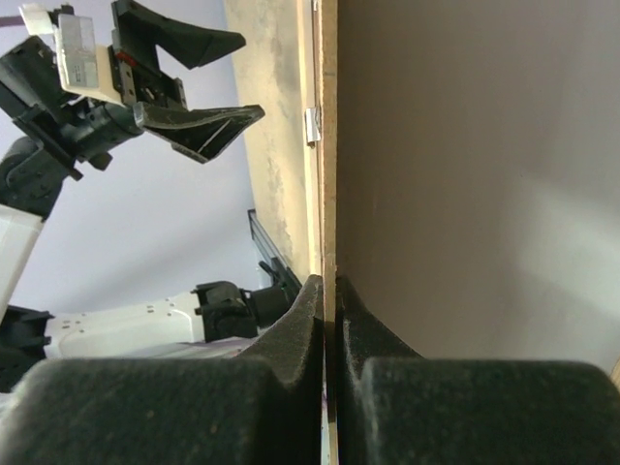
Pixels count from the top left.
What's the z-distance of the spot at (579, 250) from the camera in cm?
Answer: ~16.3 cm
Is the spot at (109, 272) less than 40 cm away from where the picture was taken? Return a boolean.
Answer: false
From the camera, how far is the spot at (592, 229) in cm?
Answer: ~15.5 cm
Let me know the depth of the spot at (20, 329). Report lengths in cm.
Answer: ~55.2 cm
Give me the direct distance from the spot at (211, 351) to the spot at (82, 263). Report lengths in cm.
Answer: ~37.4 cm
Work out whether the spot at (82, 263) or the spot at (546, 115) is the more distant one.
Answer: the spot at (82, 263)
